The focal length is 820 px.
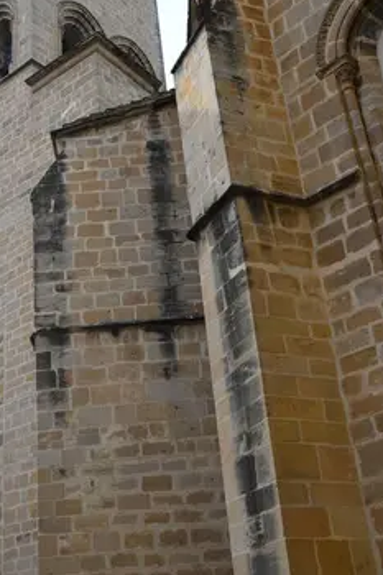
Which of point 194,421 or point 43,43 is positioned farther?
point 43,43

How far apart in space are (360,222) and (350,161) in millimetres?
431

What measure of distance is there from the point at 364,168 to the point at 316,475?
6.21 feet

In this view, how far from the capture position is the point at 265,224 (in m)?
5.06

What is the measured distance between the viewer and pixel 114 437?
6313 mm

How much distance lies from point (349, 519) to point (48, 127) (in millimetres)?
8534

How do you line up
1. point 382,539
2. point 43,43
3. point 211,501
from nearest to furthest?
point 382,539, point 211,501, point 43,43

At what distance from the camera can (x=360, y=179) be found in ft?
16.6

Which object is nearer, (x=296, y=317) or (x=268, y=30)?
(x=296, y=317)

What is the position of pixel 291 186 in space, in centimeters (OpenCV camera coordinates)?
(65, -65, 535)

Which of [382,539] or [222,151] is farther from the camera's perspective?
[222,151]

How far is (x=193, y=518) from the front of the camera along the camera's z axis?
242 inches

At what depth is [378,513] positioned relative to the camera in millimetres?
4427

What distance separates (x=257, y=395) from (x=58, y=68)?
28.2 ft

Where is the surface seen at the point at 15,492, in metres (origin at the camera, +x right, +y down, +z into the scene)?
(-1.95, 2.26, 9.08)

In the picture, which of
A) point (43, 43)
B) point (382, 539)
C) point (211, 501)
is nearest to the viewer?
point (382, 539)

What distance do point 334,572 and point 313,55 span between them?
131 inches

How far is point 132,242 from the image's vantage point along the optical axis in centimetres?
713

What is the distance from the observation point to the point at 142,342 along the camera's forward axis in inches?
262

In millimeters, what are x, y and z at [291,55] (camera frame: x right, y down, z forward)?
(700, -1629, 5786)

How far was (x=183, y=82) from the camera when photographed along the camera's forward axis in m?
6.07

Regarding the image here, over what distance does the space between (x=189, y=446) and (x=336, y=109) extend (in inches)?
107

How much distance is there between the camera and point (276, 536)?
165 inches
